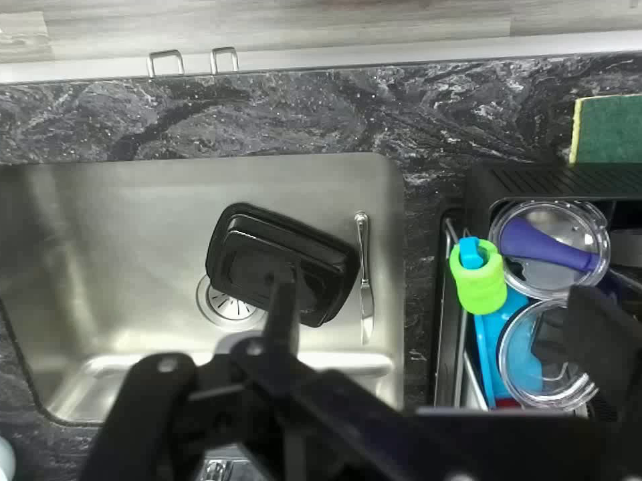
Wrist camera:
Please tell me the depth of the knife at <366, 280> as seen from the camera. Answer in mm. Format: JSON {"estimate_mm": 746}
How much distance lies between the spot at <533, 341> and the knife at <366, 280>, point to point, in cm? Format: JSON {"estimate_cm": 39.2}
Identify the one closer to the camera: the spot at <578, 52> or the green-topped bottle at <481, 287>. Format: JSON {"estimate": "green-topped bottle at <481, 287>"}
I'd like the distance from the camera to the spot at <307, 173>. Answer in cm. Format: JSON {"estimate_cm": 68.6}
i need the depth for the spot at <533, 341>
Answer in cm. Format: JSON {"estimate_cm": 36.6}
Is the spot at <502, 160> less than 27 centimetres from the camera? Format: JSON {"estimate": false}
